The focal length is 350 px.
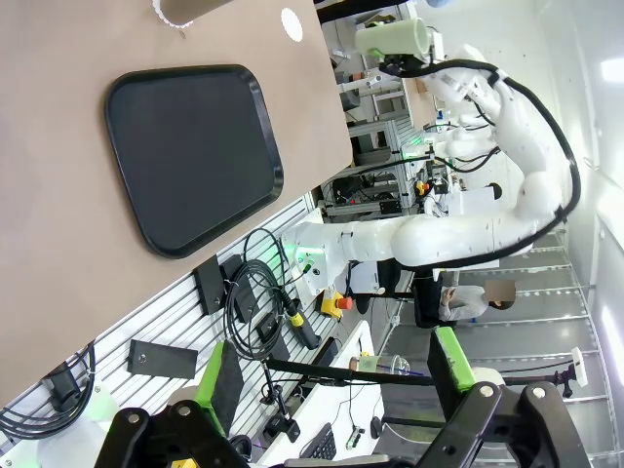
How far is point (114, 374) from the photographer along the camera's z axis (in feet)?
1.64

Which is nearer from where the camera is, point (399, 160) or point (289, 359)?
point (289, 359)

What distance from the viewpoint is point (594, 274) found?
3.58 metres

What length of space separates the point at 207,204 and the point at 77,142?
22.7 cm

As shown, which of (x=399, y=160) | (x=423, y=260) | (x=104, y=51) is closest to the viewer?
(x=104, y=51)

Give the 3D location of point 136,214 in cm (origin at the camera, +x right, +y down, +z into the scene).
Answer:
(-21.7, -2.7, 41.0)

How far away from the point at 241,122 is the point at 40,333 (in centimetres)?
47.0

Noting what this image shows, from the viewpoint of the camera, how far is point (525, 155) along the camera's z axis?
720 millimetres

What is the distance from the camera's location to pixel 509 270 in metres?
4.46

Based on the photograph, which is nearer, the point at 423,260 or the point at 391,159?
the point at 423,260

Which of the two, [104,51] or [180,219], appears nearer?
[104,51]

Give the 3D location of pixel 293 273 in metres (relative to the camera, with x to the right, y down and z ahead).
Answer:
(-0.042, 0.100, 0.953)

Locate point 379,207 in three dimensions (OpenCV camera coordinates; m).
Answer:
(0.516, -0.215, 2.560)

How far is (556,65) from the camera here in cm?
374.1

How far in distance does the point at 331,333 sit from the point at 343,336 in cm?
19.2

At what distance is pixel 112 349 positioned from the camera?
1.658 ft

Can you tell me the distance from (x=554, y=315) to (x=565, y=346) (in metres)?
0.52

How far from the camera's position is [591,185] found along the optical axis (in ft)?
11.79

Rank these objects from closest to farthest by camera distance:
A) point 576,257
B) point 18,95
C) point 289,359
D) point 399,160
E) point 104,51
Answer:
point 18,95 → point 104,51 → point 289,359 → point 399,160 → point 576,257

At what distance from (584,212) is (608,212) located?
83.5 cm

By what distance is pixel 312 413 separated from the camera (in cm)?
91.8

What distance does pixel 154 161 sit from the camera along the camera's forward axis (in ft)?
1.46

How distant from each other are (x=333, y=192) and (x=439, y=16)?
3.60 metres
